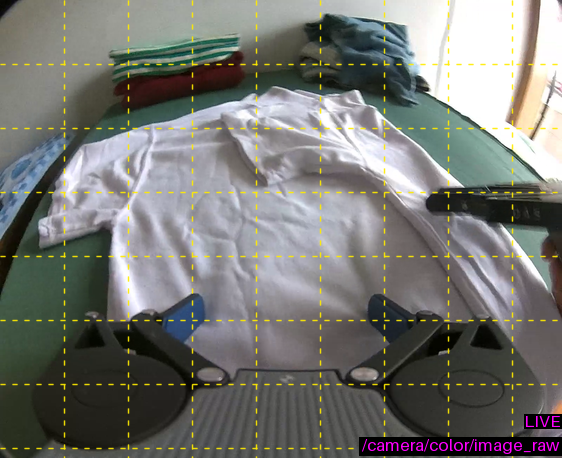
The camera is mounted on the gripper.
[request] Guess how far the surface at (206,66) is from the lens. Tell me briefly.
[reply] The surface at (206,66) sits about 42.5 cm away.
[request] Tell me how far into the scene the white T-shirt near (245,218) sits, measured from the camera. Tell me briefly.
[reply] About 20.3 cm from the camera.
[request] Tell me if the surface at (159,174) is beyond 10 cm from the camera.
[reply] Yep
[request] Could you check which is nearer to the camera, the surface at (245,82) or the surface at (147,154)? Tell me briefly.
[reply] The surface at (147,154) is the nearer one.
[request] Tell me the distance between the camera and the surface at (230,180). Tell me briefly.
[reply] The depth is 23.8 cm.
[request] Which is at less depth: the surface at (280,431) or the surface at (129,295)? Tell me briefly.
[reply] The surface at (280,431) is closer.
